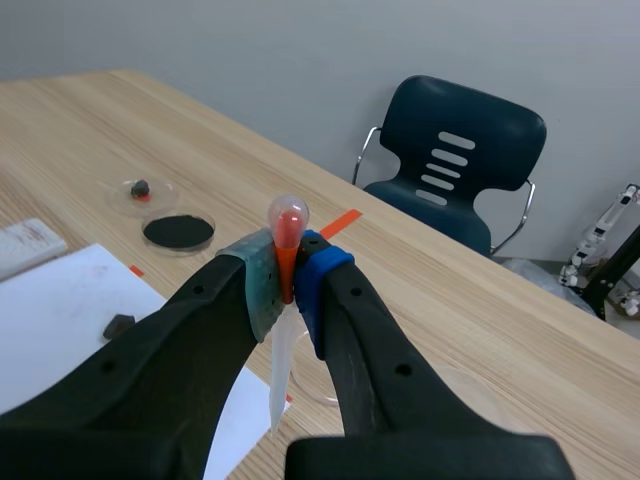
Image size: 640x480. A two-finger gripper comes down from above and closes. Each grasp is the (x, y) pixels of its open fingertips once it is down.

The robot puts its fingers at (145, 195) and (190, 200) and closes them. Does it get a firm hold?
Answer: No

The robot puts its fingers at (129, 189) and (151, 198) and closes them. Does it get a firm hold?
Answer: Yes

